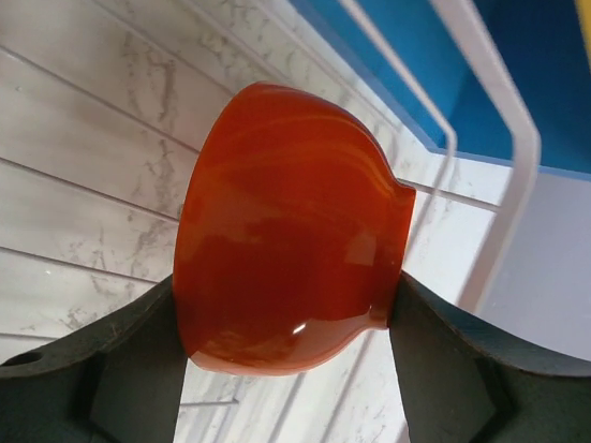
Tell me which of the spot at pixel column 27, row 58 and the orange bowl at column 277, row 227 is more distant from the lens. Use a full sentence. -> Of the spot at pixel column 27, row 58 and the orange bowl at column 277, row 227, the one with the larger depth is the spot at pixel column 27, row 58.
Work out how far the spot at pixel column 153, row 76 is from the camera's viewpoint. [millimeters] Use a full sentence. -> The depth of the spot at pixel column 153, row 76 is 180 millimeters.
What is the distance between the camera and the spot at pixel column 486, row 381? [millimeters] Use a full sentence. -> In this image, the depth of the spot at pixel column 486, row 381 is roughly 69 millimeters.
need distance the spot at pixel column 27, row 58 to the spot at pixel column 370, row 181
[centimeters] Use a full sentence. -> A straight line from the spot at pixel column 27, row 58 to the spot at pixel column 370, row 181 would be 13.0 centimeters long.
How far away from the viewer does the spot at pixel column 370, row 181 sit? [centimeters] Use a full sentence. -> From the lens, the spot at pixel column 370, row 181 is about 12.3 centimeters away.
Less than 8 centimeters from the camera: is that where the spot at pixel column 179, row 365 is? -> no
